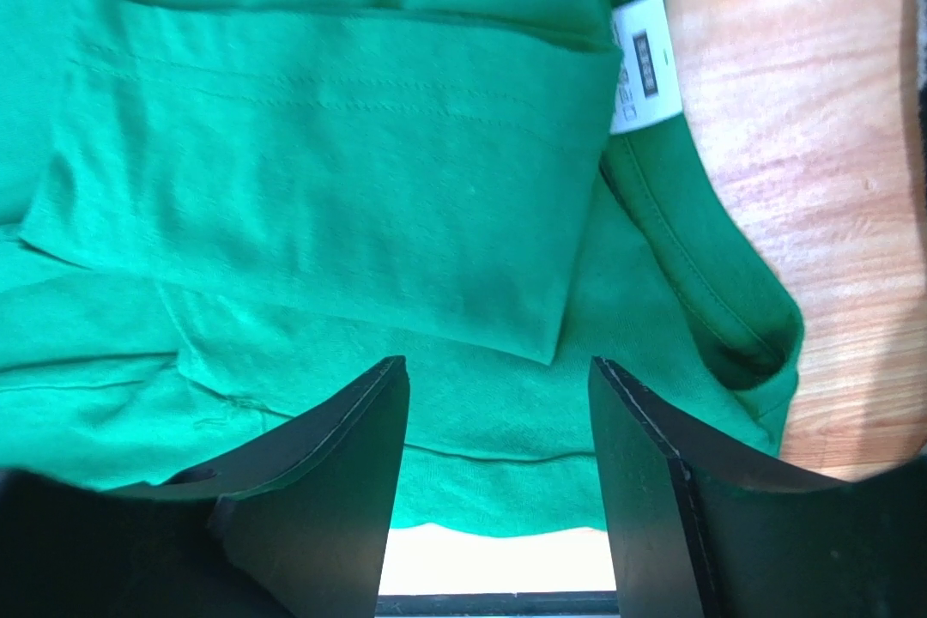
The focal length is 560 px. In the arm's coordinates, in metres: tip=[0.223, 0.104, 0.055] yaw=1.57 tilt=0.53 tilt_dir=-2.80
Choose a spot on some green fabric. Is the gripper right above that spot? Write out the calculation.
Green fabric: at (343, 167)
Going straight down, the gripper lands at: (511, 335)
Error right in the picture ≈ -0.049 m
Error up in the picture ≈ 0.050 m
Picture right, in the arm's axes = (cos(yaw), sin(yaw)) = (cos(1.57), sin(1.57)) = (0.001, 1.000)
Picture up, in the arm's axes = (-sin(yaw), cos(yaw)) = (-1.000, 0.001)
Move = error right × picture right + error up × picture up = -0.049 × (0.001, 1.000) + 0.050 × (-1.000, 0.001) = (-0.050, -0.049) m
Goal = tip + move = (0.223, 0.104) + (-0.050, -0.049) = (0.173, 0.055) m
Length of the move = √((-0.050)² + (-0.049)²) = 0.070 m
Lined up (within 0.02 m)? 0.070 ≥ 0.02, so no
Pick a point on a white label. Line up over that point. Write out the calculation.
White label: at (639, 62)
Going straight down, the gripper lands at: (511, 335)
Error right in the picture ≈ 0.032 m
Error up in the picture ≈ 0.076 m
Picture right, in the arm's axes = (cos(yaw), sin(yaw)) = (cos(1.57), sin(1.57)) = (0.001, 1.000)
Picture up, in the arm's axes = (-sin(yaw), cos(yaw)) = (-1.000, 0.001)
Move = error right × picture right + error up × picture up = 0.032 × (0.001, 1.000) + 0.076 × (-1.000, 0.001) = (-0.076, 0.032) m
Goal = tip + move = (0.223, 0.104) + (-0.076, 0.032) = (0.147, 0.136) m
Length of the move = √((-0.076)² + 0.032²) = 0.082 m
Lined up to begin with (within 0.02 m)? 0.082 ≥ 0.02, so no
